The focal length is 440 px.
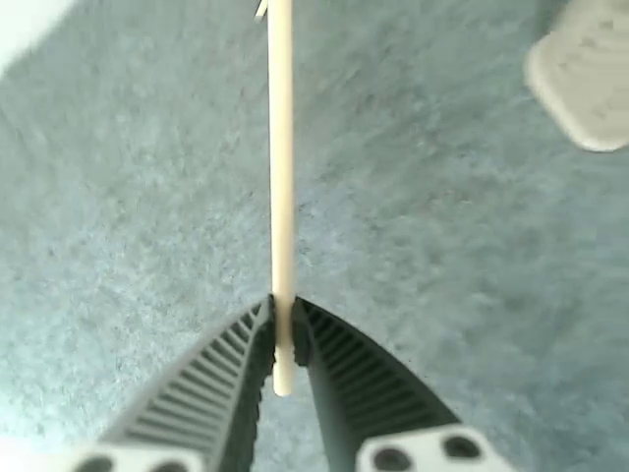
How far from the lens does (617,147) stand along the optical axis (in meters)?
0.243

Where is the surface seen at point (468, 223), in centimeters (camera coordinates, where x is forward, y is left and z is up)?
(26.5, -9.3, 0.8)

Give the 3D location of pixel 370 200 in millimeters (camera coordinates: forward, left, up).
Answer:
(279, -36, 23)

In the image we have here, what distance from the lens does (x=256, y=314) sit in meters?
0.122

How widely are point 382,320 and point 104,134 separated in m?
0.238

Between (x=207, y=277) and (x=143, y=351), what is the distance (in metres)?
0.073

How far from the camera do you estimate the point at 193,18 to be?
12.09 inches

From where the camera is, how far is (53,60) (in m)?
0.335

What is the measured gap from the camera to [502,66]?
26.0 centimetres

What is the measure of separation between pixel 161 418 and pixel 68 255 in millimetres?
295

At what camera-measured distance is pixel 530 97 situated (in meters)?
0.256

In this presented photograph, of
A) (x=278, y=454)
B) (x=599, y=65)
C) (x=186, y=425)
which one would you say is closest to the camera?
(x=186, y=425)

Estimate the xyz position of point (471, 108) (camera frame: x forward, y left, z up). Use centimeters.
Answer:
(26.4, -9.4, 7.6)

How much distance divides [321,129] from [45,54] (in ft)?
0.739

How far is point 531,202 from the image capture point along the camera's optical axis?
257 mm

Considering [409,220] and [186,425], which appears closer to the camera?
[186,425]

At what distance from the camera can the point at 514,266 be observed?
0.851 ft

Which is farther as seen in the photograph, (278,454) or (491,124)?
(278,454)

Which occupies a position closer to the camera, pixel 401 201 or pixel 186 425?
pixel 186 425

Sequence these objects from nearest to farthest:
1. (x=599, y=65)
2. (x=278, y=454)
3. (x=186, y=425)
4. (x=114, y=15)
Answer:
(x=186, y=425), (x=599, y=65), (x=278, y=454), (x=114, y=15)

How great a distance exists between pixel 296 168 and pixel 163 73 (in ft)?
0.392

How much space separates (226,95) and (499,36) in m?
0.174

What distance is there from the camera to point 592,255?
250 mm
